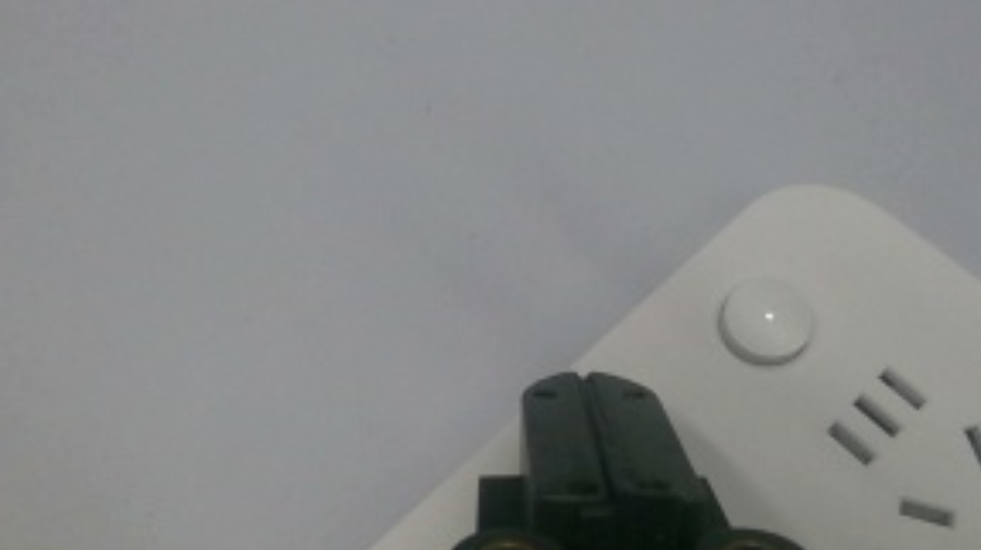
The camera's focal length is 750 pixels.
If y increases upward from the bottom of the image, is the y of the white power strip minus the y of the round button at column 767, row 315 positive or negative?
negative
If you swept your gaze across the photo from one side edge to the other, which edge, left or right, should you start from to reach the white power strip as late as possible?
left
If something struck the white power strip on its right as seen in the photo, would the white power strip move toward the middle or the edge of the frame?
the middle
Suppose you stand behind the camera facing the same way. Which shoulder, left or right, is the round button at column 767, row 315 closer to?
right
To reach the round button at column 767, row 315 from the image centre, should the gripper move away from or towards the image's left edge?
away from
